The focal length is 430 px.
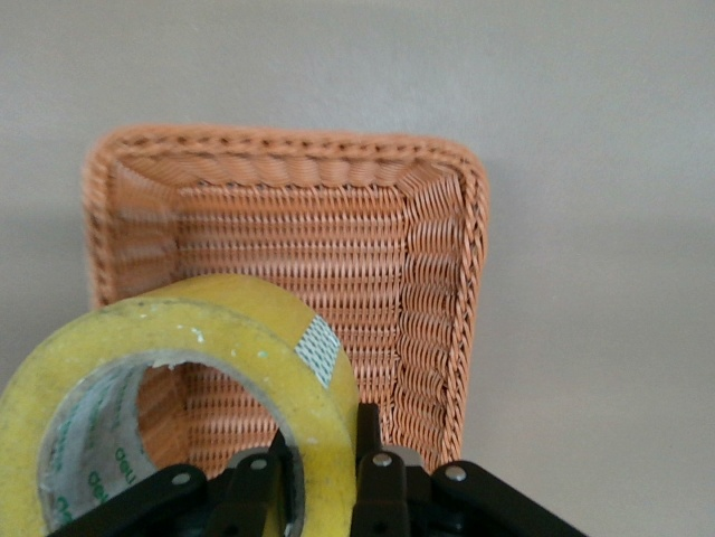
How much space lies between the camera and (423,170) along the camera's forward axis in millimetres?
290

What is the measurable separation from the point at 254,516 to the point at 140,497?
0.110ft

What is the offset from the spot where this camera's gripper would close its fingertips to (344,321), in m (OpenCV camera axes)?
(-0.001, -0.020, 0.176)

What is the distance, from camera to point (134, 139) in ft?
0.807

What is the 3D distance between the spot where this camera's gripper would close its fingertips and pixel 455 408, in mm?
170

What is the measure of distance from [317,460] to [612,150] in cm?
33.9

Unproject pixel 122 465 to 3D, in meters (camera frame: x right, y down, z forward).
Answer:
(-0.088, 0.072, 0.159)

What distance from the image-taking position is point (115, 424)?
0.507ft

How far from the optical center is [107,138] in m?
0.242

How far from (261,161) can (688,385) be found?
0.427m

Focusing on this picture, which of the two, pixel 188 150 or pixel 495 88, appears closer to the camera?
pixel 188 150

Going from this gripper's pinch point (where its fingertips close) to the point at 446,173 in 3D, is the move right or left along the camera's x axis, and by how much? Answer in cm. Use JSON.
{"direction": "right", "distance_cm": 6.7}

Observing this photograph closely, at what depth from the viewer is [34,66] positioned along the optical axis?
27.8cm

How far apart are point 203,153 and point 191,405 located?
7.67 inches

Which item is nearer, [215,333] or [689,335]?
[215,333]

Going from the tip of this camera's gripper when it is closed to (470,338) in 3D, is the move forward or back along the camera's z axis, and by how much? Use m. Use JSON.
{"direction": "forward", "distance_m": 0.133}

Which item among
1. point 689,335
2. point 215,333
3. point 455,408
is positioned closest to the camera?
point 215,333

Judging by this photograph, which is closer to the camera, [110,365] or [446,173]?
[110,365]

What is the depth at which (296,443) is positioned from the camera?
12.8cm

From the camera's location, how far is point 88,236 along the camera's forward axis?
246 mm

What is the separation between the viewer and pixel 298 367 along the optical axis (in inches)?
4.69

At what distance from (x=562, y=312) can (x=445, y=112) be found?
19.3 centimetres

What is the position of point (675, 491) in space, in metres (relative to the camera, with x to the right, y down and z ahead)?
(0.311, 0.218, 0.423)

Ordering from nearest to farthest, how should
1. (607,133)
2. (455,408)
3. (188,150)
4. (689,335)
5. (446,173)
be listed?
(188,150), (446,173), (455,408), (607,133), (689,335)

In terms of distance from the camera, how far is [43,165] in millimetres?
291

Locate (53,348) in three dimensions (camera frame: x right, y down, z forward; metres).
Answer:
(-0.084, 0.021, 0.117)

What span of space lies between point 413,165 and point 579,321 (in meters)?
0.208
